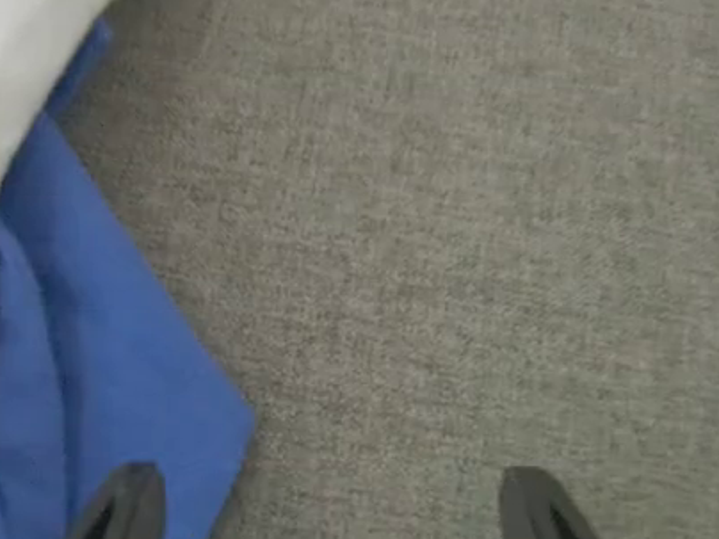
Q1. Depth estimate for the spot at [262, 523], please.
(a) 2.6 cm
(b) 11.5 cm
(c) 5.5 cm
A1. b

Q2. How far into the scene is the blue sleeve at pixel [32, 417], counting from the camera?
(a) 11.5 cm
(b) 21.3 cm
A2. a

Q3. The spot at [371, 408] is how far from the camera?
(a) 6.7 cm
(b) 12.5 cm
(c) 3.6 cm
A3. b

